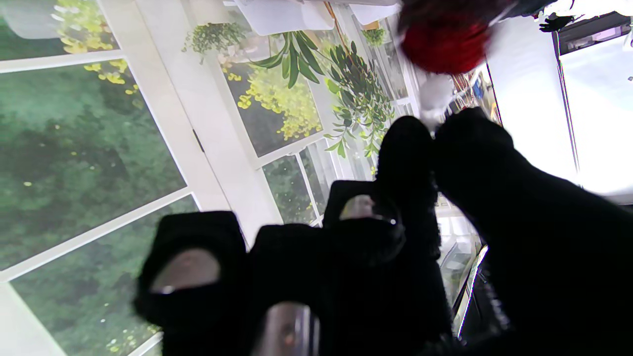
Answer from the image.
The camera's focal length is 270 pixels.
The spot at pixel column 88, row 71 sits 0.34 m from the camera.
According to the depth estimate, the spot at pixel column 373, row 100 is 0.81 m from the camera.
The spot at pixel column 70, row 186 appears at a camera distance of 0.32 m.
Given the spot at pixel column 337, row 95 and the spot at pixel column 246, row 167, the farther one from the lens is the spot at pixel column 337, row 95.
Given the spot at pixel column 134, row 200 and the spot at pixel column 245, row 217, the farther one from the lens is the spot at pixel column 245, row 217.
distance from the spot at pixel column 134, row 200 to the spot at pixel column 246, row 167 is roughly 0.18 m
